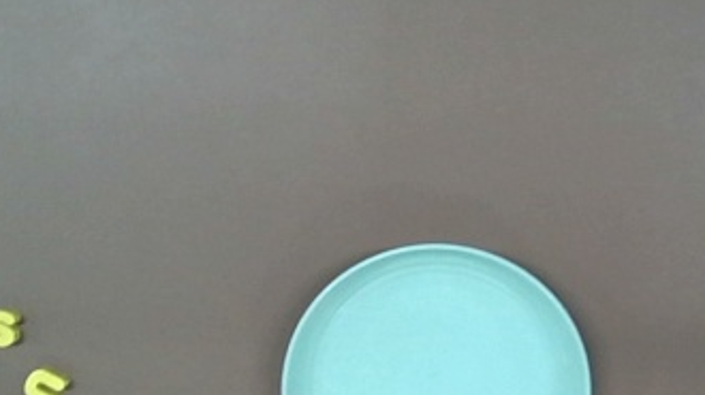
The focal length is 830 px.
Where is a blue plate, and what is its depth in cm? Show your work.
Location: (434, 391)
Endpoints: (283, 391), (590, 391)
Size in pixels = 590 - 283 = 307 px
True size ≈ 19.9 cm
Depth = focal length × true size / size in pixels = 830 × 19.9 / 307 = 53.8 cm
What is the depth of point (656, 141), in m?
0.52
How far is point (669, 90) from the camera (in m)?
0.52
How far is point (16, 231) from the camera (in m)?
0.54
